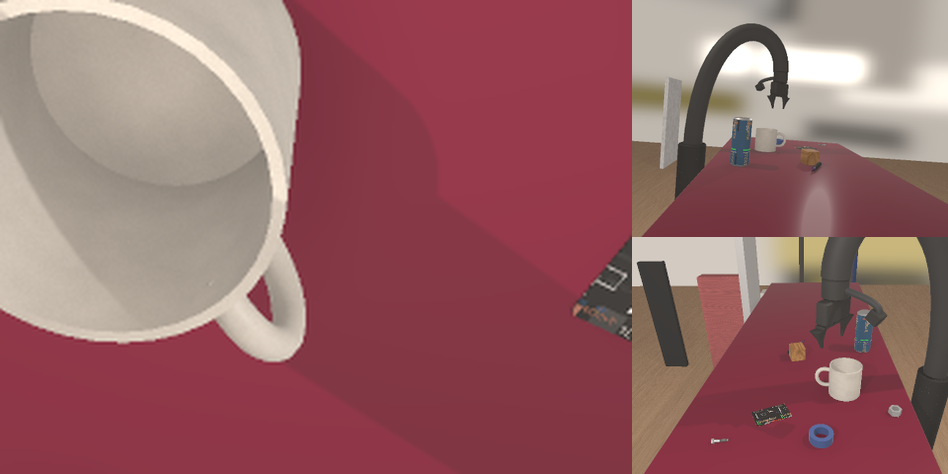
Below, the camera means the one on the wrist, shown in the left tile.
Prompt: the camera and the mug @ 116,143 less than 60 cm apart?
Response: yep

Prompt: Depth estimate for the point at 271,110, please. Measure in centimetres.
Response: ~16.8 cm

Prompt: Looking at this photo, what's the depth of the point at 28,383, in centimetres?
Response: ~30.5 cm

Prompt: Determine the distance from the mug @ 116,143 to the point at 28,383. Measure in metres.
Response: ~0.111 m

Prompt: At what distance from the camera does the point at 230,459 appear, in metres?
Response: ~0.324 m

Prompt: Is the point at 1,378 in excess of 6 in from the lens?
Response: yep

